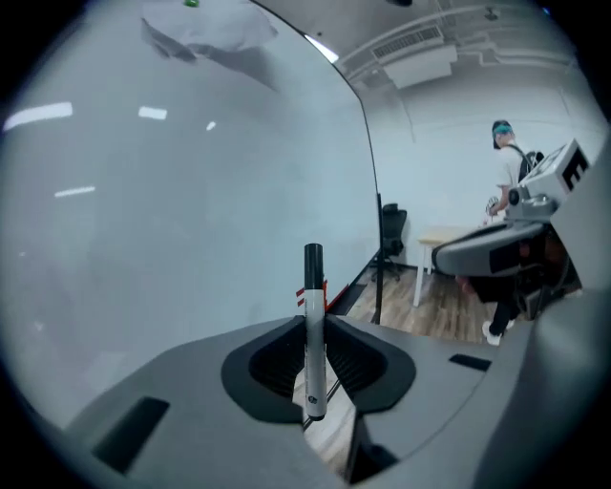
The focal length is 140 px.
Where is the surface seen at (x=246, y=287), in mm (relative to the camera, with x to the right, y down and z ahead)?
(-94, 64, 199)

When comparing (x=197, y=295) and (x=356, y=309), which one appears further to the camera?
(x=356, y=309)

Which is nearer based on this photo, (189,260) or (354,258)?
(189,260)

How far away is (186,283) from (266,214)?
5.83 inches

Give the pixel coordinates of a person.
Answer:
[508, 167]

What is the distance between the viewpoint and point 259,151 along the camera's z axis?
0.201 metres

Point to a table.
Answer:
(444, 240)

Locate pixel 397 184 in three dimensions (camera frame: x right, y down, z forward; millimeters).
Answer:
(1465, -996, 2096)

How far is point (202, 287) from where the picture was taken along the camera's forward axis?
151mm

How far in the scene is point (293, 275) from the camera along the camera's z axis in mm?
275

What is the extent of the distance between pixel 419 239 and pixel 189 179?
163.1cm

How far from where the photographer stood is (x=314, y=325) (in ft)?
0.337

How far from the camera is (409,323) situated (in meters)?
1.144

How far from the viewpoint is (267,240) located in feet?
0.741

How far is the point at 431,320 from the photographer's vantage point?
1072mm

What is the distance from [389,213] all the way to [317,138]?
2.215 m

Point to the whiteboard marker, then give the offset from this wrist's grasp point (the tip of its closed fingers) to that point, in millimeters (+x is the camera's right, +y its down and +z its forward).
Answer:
[312, 329], offset (-6, 13, -8)

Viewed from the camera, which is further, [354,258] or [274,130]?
[354,258]

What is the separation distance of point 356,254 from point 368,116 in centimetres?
298.6

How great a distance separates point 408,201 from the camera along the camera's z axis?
2.044m
